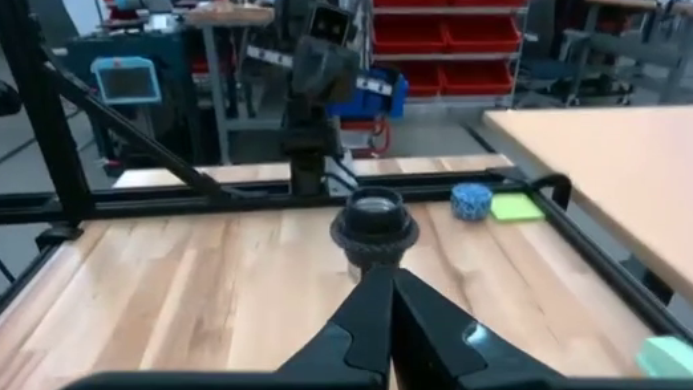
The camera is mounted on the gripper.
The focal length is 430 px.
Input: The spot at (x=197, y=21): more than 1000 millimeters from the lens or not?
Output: yes
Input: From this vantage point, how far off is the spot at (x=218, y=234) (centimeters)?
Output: ~63.0 centimeters
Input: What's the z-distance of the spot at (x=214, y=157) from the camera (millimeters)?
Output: ~2717 millimeters
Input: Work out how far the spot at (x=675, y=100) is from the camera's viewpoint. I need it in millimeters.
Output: ~2863 millimeters
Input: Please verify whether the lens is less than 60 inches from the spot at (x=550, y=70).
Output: no
